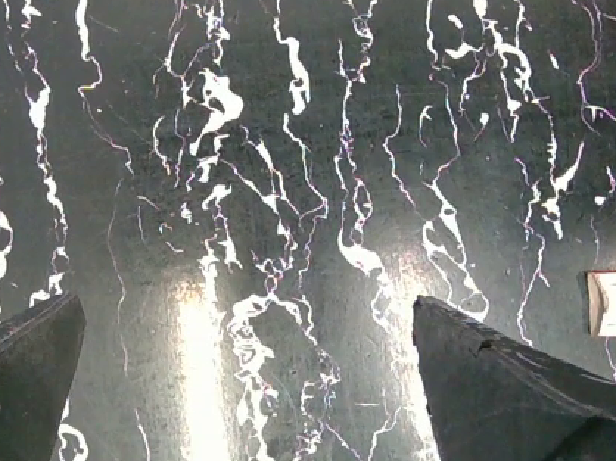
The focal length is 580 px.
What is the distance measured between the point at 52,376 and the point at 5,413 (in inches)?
0.94

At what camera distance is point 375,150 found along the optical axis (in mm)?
386

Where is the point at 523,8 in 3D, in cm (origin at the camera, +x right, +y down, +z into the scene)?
(14.3, -14.8, 39.4)

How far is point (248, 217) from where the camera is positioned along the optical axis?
38.0 cm

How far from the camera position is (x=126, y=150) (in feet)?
1.240

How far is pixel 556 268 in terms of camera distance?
1.271ft

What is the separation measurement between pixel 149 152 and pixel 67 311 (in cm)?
26.2

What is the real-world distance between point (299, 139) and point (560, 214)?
0.176 meters

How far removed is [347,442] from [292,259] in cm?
12.4

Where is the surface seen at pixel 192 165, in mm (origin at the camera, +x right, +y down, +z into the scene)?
(-78, -43, 380)

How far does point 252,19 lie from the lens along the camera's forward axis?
38.6 cm

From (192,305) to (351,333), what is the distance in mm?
106

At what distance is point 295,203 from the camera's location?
0.382 meters

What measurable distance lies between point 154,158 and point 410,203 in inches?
6.81

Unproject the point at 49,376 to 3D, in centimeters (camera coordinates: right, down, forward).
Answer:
(-5.6, 3.2, 12.0)

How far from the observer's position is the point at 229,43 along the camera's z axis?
0.384m

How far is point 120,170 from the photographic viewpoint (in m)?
0.377

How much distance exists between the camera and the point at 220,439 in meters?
0.373
